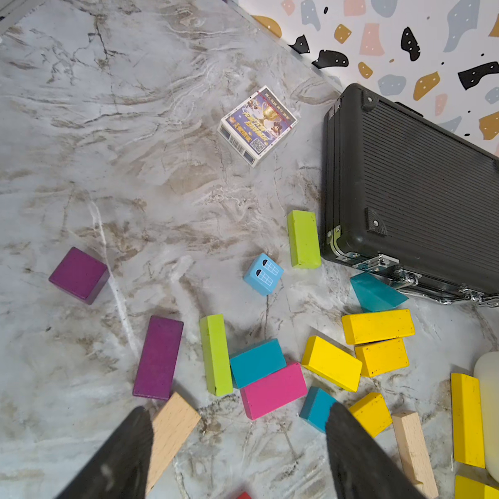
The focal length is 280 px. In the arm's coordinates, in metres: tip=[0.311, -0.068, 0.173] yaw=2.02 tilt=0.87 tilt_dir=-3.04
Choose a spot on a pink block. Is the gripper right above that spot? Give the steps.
Pink block: at (272, 389)
Spot straight below the gripper: (172, 385)
Error right in the picture ~ 0.090 m
Error up in the picture ~ -0.006 m
Picture right, in the arm's axes = (cos(yaw), sin(yaw)) = (cos(2.02), sin(2.02)) = (-0.434, 0.901)
Picture up, in the arm's axes = (-sin(yaw), cos(yaw)) = (-0.901, -0.434)
Move = error right * picture right + error up * picture up = 0.090 * (-0.434, 0.901) + (-0.006) * (-0.901, -0.434) = (-0.034, 0.084) m
Goal = tip + move = (0.311, -0.068) + (-0.034, 0.084) = (0.277, 0.016) m
Length of the move = sqrt((-0.034)**2 + 0.084**2) = 0.091 m
Lined up (within 0.02 m)? 0.091 >= 0.02, so no
